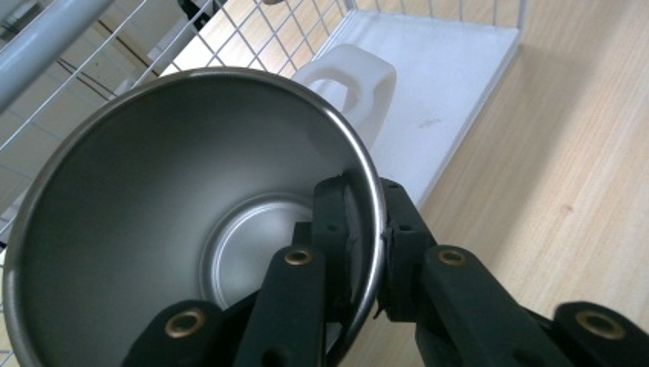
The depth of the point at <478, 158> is 22 cm.
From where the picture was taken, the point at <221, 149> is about 14 cm away.
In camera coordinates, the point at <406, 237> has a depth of 8 cm.
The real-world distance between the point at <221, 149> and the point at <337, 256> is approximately 9 cm.
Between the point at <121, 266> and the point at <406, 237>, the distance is 11 cm.
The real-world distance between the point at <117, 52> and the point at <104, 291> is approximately 157 cm.
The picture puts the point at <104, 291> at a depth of 12 cm.
